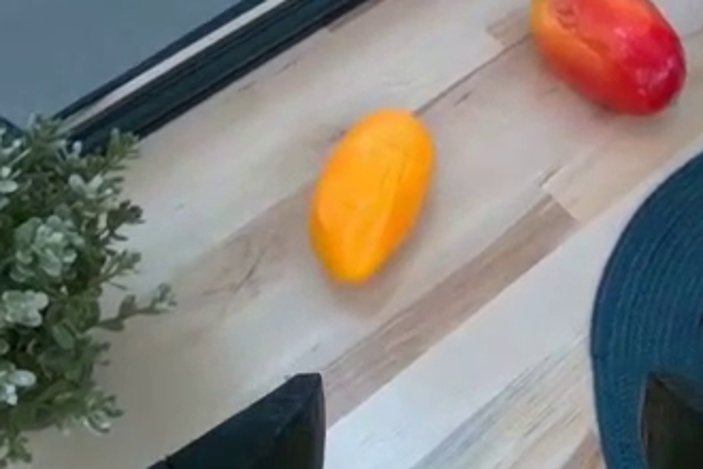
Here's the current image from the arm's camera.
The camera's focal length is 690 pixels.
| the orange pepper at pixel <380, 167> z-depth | 38.3 centimetres |
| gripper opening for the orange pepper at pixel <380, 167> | 5.8 centimetres |
